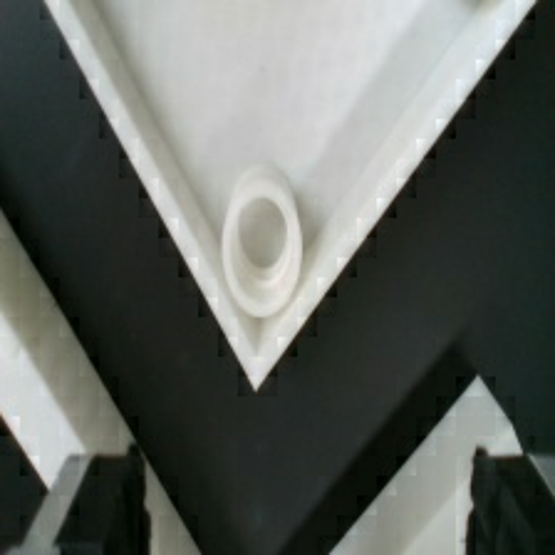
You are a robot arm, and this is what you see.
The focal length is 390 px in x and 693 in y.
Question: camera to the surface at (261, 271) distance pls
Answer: 18.1 centimetres

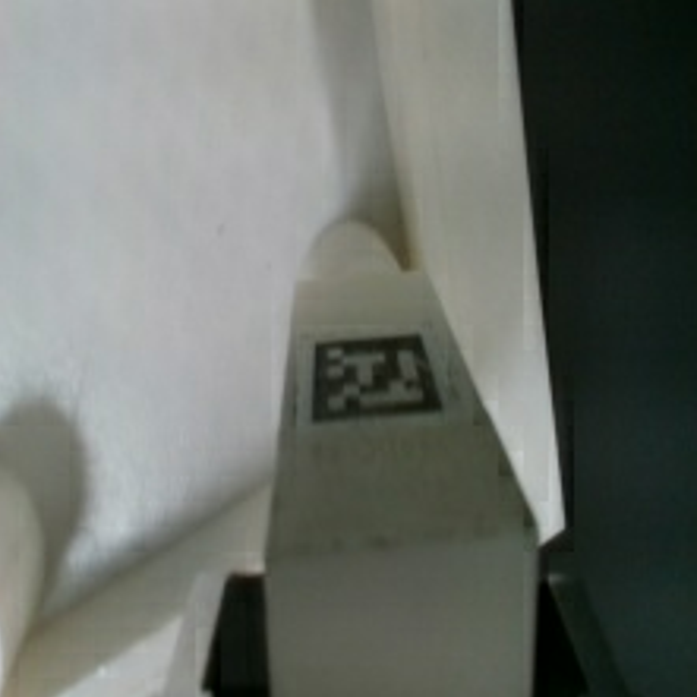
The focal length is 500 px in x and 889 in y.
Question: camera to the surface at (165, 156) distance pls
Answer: 13.5 centimetres

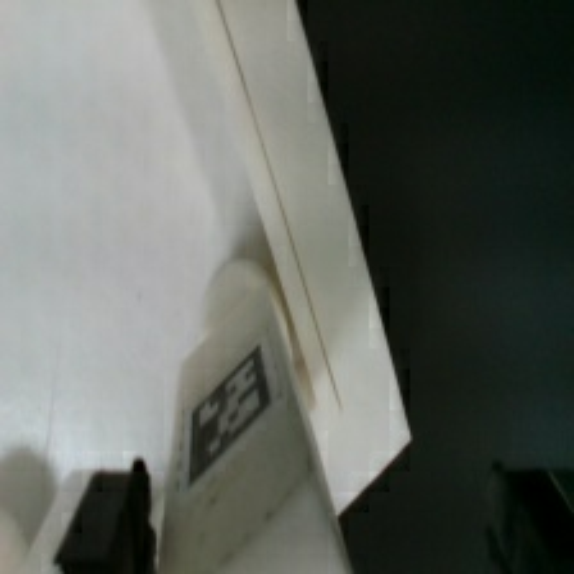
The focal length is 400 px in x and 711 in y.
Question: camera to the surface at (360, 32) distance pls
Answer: 15.2 centimetres

